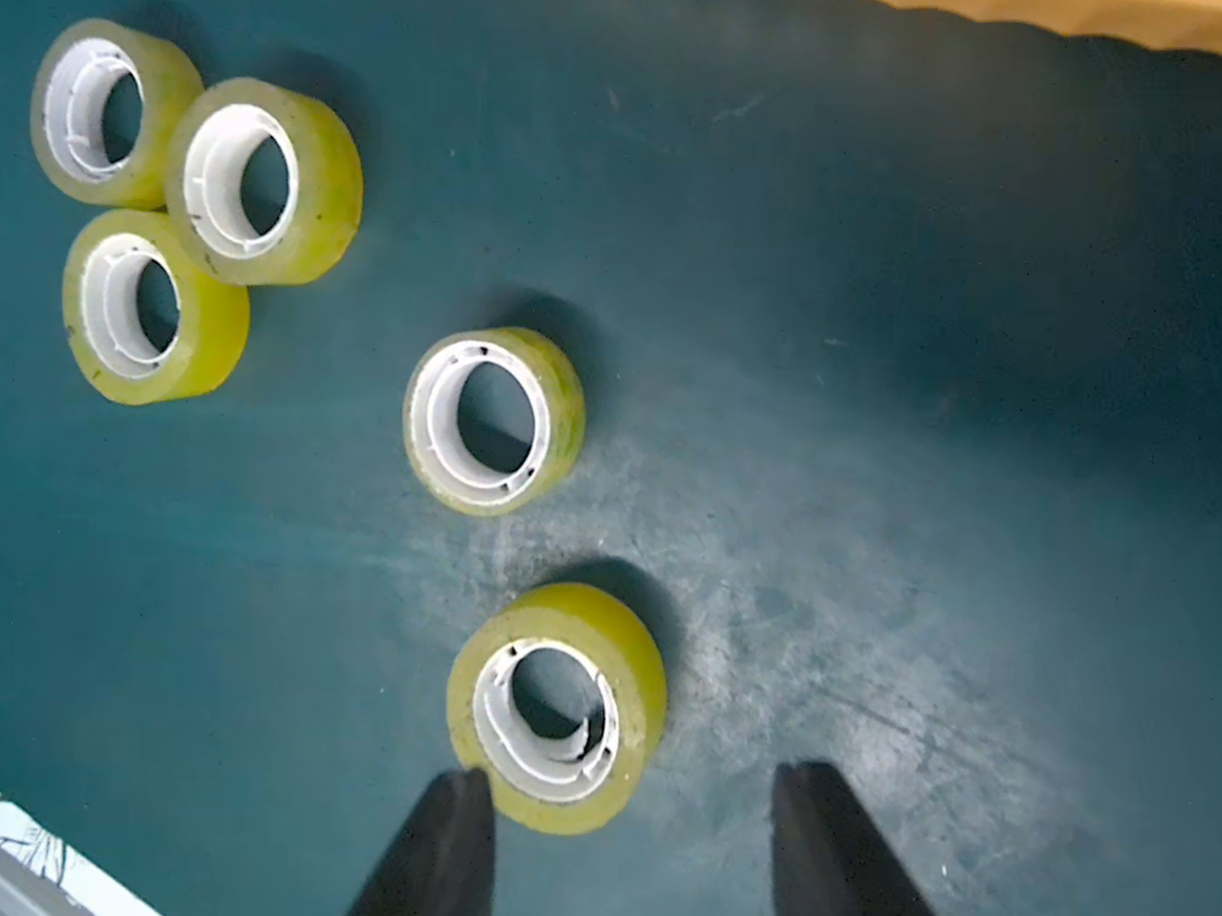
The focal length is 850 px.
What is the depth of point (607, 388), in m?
0.202
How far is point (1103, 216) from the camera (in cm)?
17.0
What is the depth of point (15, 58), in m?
0.255
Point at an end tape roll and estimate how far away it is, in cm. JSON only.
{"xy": [138, 373], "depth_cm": 22.4}
